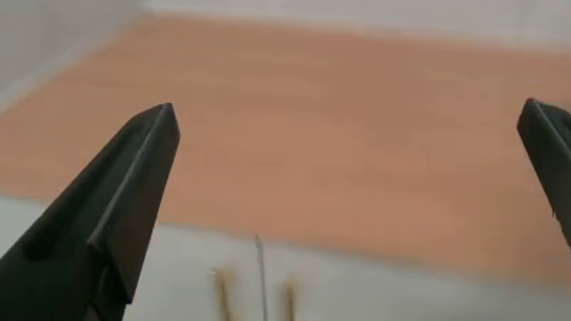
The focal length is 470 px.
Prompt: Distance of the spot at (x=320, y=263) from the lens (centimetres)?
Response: Its depth is about 46.4 centimetres.

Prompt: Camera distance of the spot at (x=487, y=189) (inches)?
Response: 17.4 inches or so.

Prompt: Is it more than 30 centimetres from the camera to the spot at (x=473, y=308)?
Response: Yes

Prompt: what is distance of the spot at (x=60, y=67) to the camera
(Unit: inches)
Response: That's 27.7 inches.

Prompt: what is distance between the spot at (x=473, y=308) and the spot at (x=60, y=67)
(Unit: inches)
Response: Around 25.4 inches.

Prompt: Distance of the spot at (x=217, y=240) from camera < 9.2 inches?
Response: No

